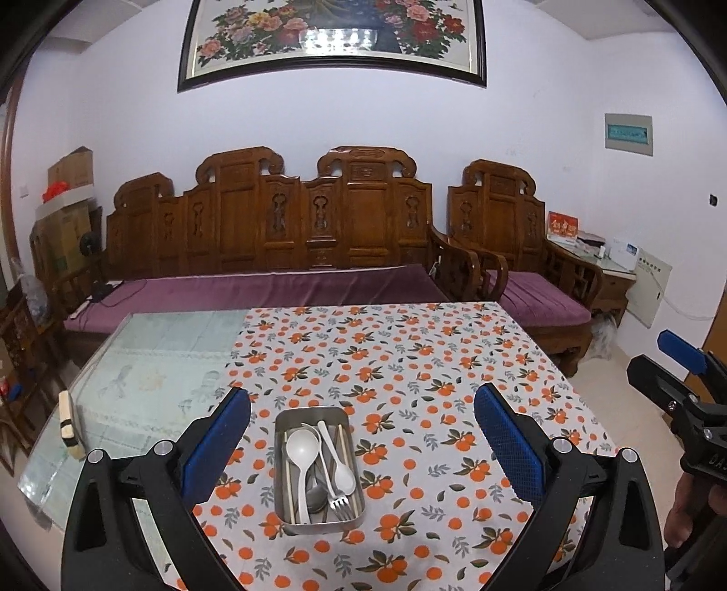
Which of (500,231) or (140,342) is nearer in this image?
(140,342)

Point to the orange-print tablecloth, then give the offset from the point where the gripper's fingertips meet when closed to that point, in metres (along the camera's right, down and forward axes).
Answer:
(432, 364), offset (0.165, 0.096, 0.511)

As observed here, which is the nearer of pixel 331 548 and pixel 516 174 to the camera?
pixel 331 548

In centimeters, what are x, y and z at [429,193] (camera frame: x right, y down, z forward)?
(36.1, -63.0, 140.7)

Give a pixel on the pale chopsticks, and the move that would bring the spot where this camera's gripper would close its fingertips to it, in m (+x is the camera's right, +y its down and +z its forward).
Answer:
(289,478), offset (-0.116, 0.232, 0.243)

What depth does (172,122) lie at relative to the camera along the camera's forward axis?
108.6 centimetres

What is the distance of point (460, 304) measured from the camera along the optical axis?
903 mm

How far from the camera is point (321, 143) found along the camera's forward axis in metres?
1.286

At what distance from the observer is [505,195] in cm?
142.3

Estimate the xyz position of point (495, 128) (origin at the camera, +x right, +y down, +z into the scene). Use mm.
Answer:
(791, -1083, 1279)

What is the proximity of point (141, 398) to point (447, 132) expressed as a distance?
69.42 inches

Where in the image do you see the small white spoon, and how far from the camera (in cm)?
[340,464], 40.0 cm

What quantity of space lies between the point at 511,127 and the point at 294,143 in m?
1.299

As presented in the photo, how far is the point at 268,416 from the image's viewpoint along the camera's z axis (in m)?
0.488

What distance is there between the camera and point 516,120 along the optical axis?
1248 millimetres

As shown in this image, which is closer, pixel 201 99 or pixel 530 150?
pixel 201 99

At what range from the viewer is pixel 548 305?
1095 millimetres

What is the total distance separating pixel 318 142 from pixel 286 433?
1.386 meters

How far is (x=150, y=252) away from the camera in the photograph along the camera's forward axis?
1.325m

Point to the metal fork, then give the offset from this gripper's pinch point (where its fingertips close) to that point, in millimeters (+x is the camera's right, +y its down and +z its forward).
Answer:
(340, 503), offset (-34, 252, 211)

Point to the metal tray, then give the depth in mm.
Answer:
[291, 516], 312 mm

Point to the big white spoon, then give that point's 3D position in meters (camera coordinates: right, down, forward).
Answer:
(301, 453), at (-0.099, 0.231, 0.400)

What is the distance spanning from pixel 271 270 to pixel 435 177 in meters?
1.043
